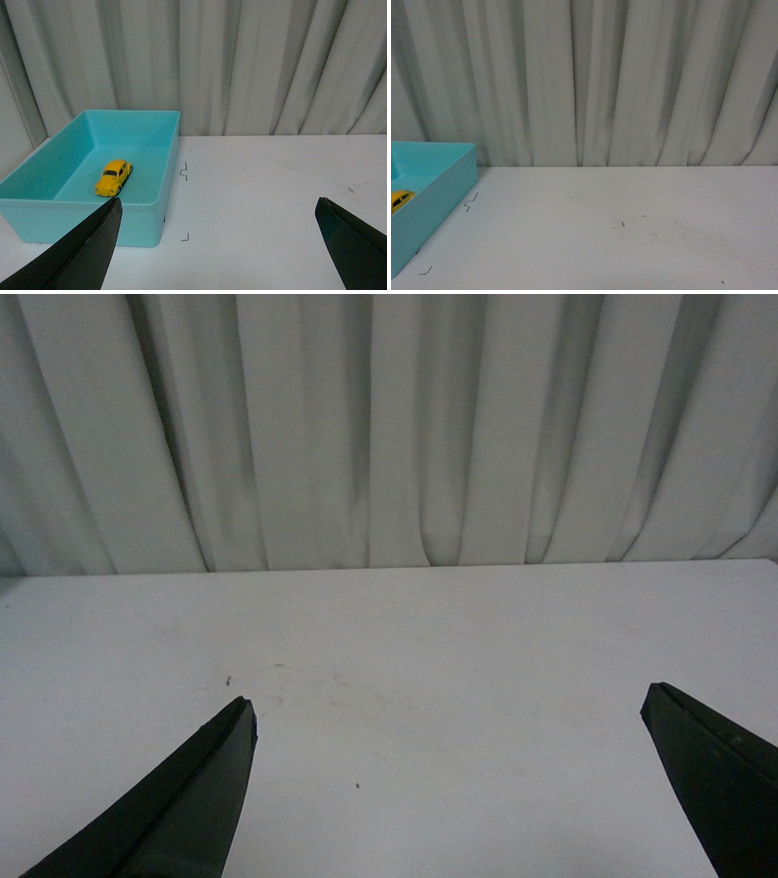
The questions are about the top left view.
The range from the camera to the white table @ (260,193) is 482 mm.
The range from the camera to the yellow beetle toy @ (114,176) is 444 mm.
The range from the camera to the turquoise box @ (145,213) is 322 mm.
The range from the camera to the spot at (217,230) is 401 mm.
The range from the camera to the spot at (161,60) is 532 mm.
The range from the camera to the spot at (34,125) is 583 mm.
